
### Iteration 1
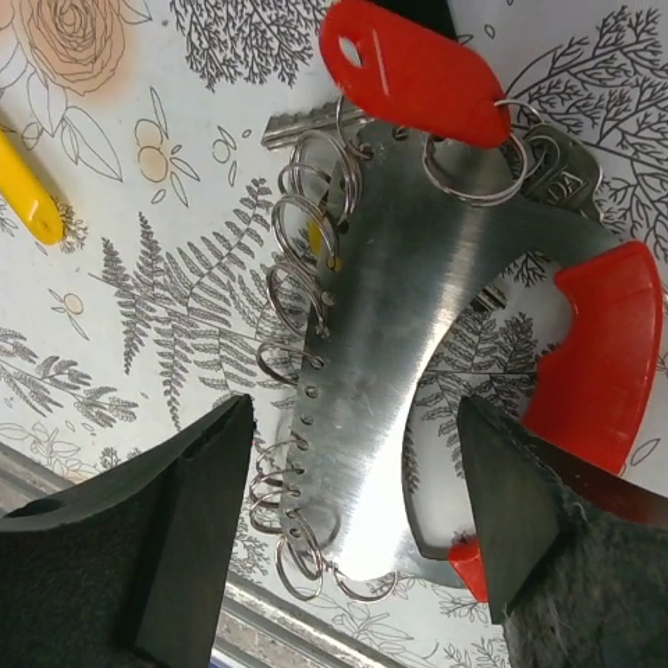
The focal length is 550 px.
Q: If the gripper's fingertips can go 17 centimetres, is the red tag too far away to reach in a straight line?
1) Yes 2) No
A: 2

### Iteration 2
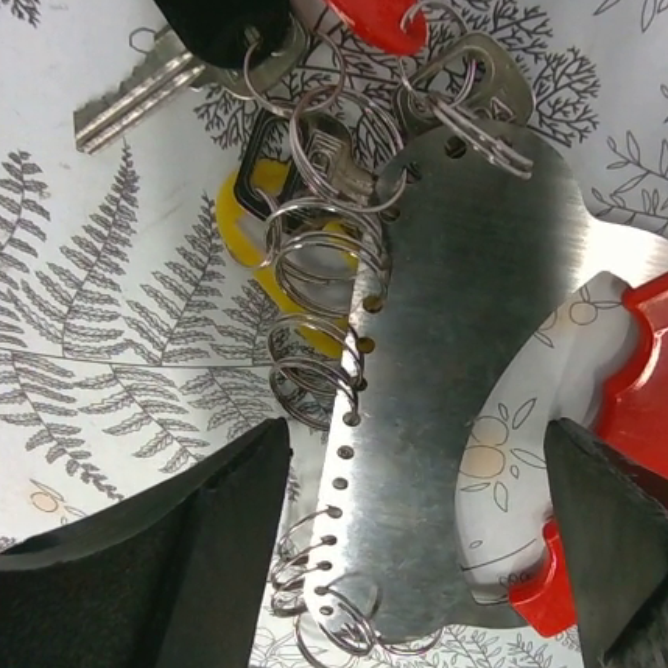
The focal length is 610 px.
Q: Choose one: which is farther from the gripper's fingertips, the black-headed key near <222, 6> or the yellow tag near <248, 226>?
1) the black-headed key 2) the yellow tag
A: 1
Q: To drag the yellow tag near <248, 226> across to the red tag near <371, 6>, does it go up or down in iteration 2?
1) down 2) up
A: 2
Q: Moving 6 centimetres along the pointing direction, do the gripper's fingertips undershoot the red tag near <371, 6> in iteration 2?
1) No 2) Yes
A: 1
